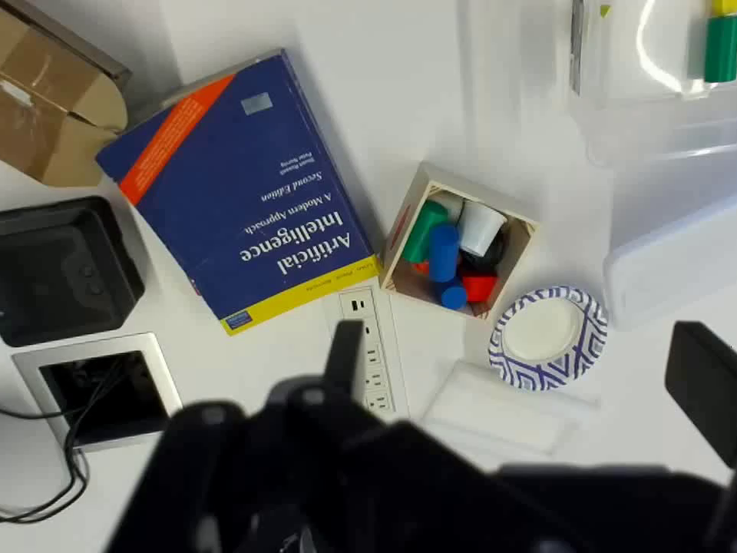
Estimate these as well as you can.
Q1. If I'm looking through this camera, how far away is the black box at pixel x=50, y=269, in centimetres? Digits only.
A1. 52.7

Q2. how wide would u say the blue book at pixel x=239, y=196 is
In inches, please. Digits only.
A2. 7.2

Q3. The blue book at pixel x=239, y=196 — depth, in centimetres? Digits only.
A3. 54.6

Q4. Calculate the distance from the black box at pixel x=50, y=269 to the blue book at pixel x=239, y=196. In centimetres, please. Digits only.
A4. 18.7

